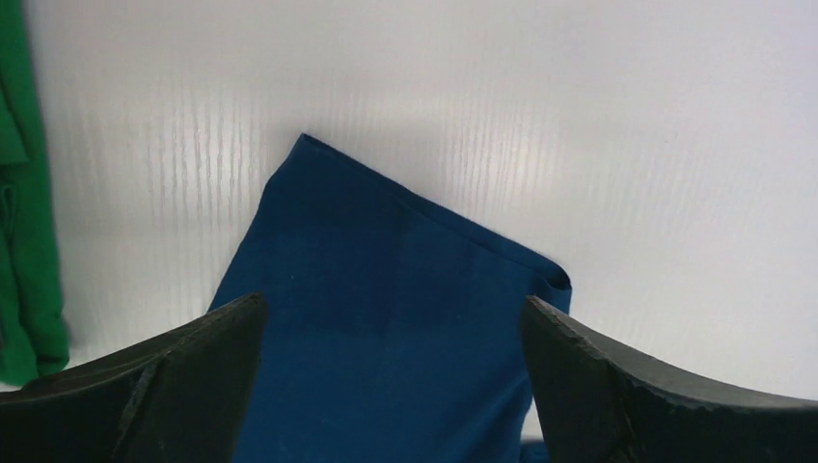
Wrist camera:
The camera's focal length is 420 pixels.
Question: Would a gripper starting at the right edge of the image have more or less risk of hitting the green shirt near <24, 241> than one at the left edge?
Answer: less

Question: If this photo were rotated 360 degrees, which side would the green shirt near <24, 241> be on, right or left?
Answer: left

